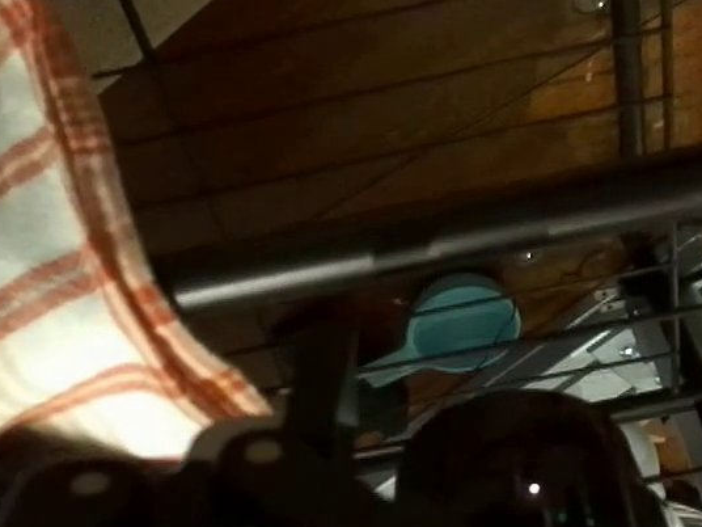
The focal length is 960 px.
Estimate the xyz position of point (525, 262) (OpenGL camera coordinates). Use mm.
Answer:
(111, 0, -599)

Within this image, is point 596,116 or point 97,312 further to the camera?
point 596,116

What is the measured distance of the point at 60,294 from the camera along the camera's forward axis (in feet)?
0.610

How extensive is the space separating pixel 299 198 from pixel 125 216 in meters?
0.385

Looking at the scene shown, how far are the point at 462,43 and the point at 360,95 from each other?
6.1cm

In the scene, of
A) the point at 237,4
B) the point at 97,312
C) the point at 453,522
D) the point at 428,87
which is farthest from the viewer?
the point at 428,87

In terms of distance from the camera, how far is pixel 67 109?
19.1cm

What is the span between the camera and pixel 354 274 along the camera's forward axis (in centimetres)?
18.7

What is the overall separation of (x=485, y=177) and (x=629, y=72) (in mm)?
103

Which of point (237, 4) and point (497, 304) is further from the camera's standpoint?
point (497, 304)

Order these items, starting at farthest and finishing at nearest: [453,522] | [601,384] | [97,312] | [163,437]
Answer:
[601,384] → [163,437] → [97,312] → [453,522]

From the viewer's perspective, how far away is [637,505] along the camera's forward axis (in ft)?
0.537

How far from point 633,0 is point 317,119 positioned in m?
0.180

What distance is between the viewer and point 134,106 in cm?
52.4

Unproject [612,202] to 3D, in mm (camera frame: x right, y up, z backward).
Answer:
(50, 12, -180)

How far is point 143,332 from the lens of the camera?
18.7 centimetres

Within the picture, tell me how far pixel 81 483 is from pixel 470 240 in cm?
9.6

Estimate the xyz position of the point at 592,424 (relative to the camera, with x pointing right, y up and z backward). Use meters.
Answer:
(0.045, -0.030, -0.175)

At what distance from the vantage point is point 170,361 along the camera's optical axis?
7.58 inches

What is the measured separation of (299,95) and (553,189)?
1.166 feet

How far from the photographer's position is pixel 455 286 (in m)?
0.590

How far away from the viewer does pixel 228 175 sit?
1.830ft

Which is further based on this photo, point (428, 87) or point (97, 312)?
point (428, 87)
